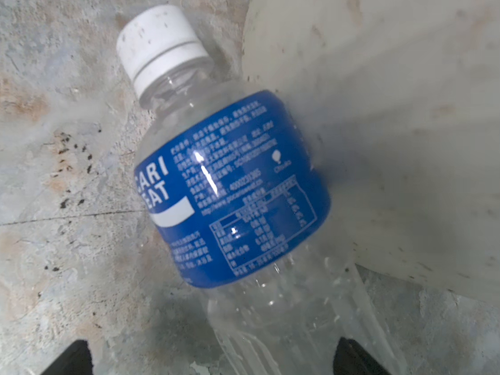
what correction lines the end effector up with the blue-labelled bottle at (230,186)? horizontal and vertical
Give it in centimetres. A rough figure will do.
1 right and 5 up

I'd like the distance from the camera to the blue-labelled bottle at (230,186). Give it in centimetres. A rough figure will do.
9

